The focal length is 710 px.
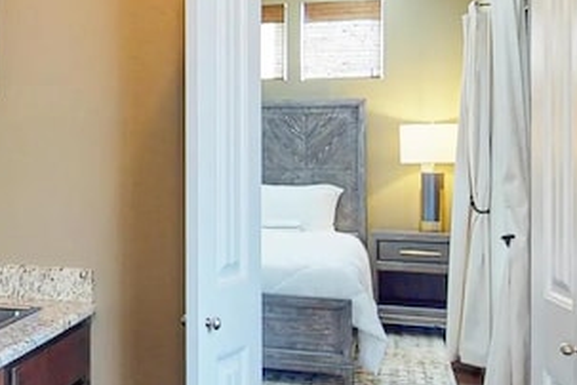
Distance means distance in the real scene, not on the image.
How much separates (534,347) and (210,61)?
1.29 meters

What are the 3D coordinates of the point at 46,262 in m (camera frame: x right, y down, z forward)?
(-0.81, 0.23, 2.34)

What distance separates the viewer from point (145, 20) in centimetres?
225

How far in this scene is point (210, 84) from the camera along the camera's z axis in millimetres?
1919

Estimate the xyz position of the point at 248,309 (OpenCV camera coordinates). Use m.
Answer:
(-0.12, 0.36, 2.17)

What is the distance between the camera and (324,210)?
18.5 ft

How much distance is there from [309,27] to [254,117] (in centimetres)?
412

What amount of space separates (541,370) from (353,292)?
6.64 feet

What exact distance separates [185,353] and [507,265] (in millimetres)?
1508

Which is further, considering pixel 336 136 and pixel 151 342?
pixel 336 136

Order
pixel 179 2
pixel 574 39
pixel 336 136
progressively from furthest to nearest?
1. pixel 336 136
2. pixel 179 2
3. pixel 574 39

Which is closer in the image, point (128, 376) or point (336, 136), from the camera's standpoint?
point (128, 376)

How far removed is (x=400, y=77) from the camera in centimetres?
594

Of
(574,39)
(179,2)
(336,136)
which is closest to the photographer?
(574,39)

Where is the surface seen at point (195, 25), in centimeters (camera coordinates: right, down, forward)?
(-25, -44, 186)

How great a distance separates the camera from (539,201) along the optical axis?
2134 mm

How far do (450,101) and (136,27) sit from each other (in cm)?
401

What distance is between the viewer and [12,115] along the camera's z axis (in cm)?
235

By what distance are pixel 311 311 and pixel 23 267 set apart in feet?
6.82

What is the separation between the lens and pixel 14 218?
2.36 metres

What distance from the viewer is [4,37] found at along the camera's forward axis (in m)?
2.34

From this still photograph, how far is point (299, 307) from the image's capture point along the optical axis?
13.6 feet
